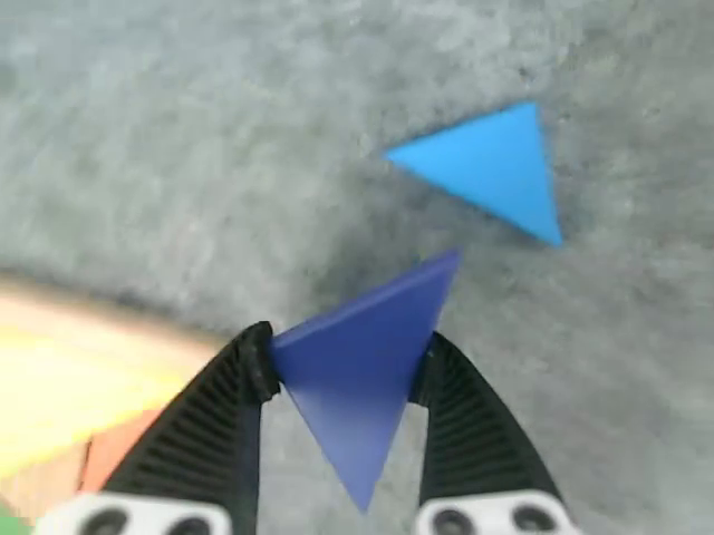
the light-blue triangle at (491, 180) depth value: 122mm
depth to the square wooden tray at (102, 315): 132mm
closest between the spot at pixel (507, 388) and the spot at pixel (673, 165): The spot at pixel (673, 165)
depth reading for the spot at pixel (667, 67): 118mm
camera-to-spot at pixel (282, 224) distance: 130mm
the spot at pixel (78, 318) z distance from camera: 128mm
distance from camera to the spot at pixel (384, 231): 130mm
